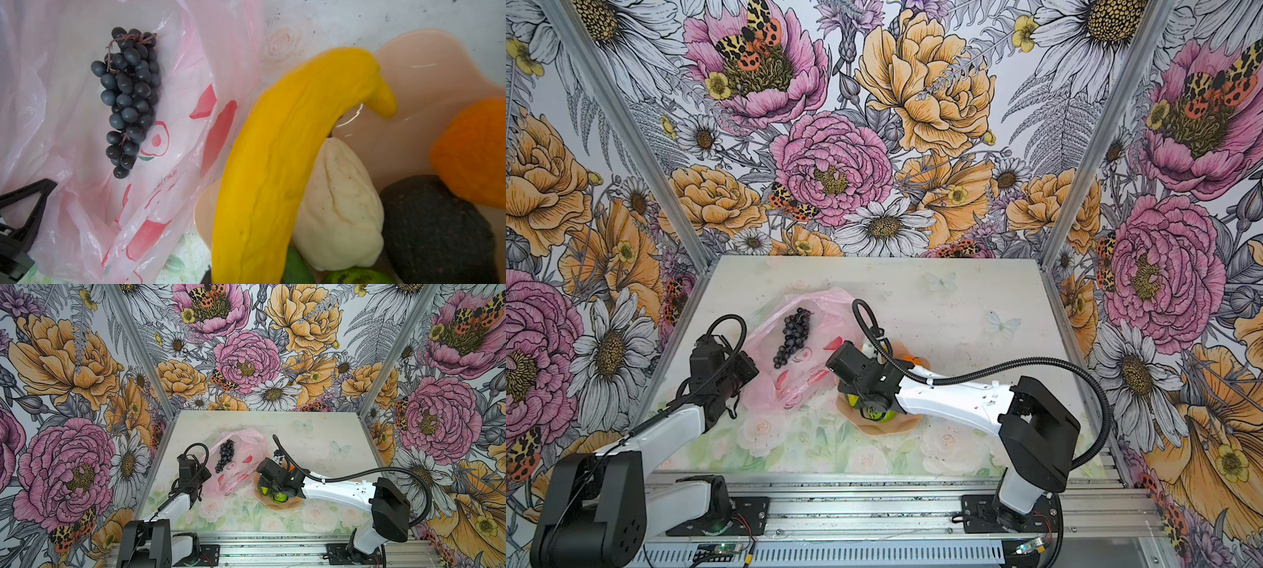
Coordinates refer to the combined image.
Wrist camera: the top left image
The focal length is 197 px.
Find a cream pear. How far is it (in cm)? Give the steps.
Position in the image: (337, 207)
Endpoints: (326, 270), (363, 164)
Size in the image = √((363 - 326)² + (270 - 164)²) = 112 px
True size ≈ 7.1 cm
Depth = focal length × true size / size in the image = 197 × 7.1 / 112 = 12.5 cm
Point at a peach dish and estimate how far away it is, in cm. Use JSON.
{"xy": [442, 66], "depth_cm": 11.2}
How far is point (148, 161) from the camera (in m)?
0.27
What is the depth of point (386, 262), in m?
0.14
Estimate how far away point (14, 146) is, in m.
0.21
